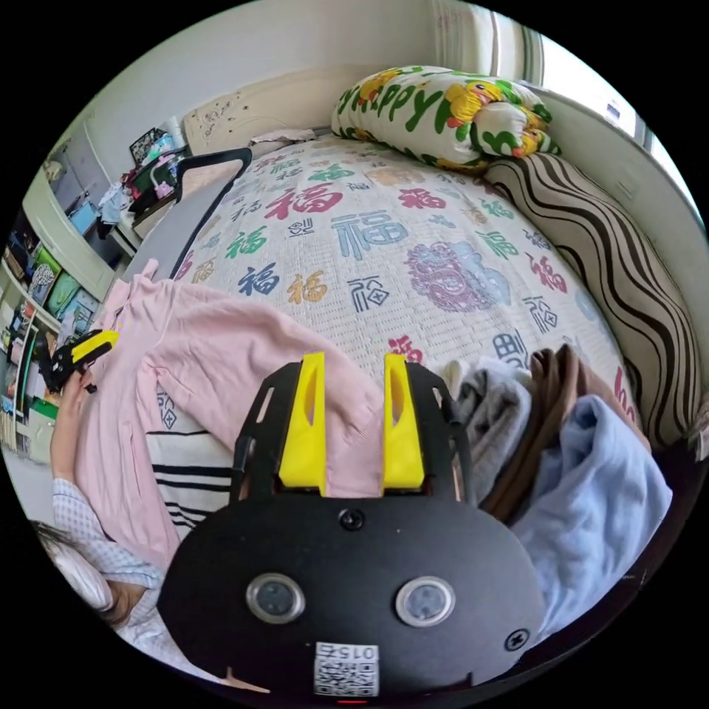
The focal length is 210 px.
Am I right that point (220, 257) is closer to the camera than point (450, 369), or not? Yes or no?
No.
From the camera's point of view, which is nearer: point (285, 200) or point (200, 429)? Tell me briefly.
Of point (285, 200) and point (200, 429), the one in front from the camera's view is point (200, 429).
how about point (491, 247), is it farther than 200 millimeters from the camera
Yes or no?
Yes.
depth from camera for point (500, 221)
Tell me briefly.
Relative to the camera, point (500, 221) sits at a depth of 424 millimeters.
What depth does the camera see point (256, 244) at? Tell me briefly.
Along the camera's viewing axis, point (256, 244) is 424 millimeters out.
